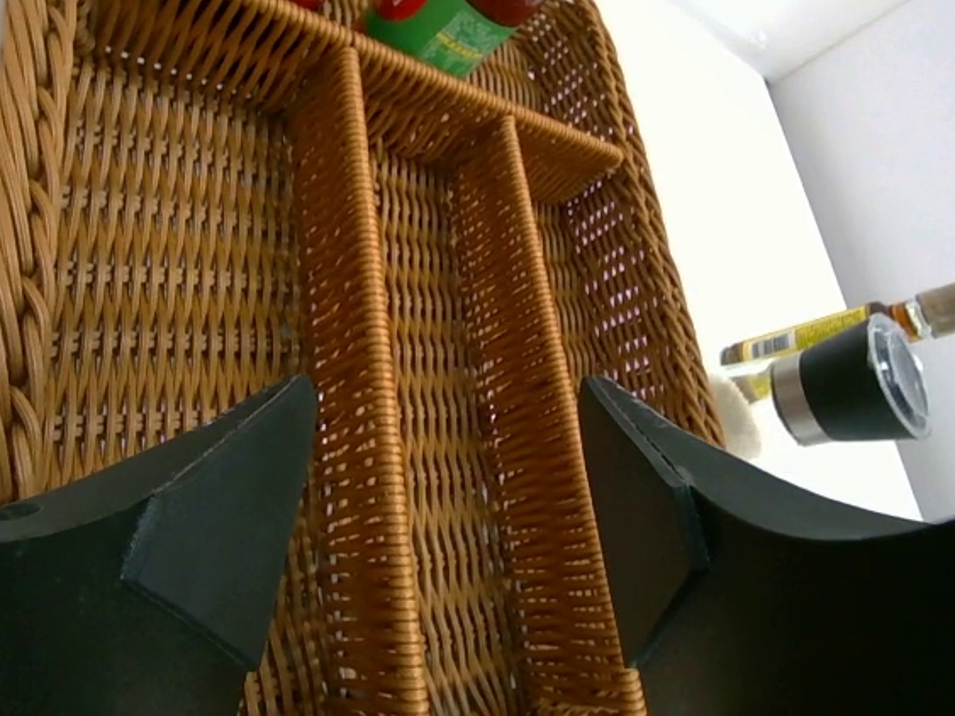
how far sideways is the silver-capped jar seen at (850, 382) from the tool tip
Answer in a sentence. My estimate is 7 inches to the right.
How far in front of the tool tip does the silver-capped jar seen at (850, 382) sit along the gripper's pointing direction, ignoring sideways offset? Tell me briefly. About 4 inches.
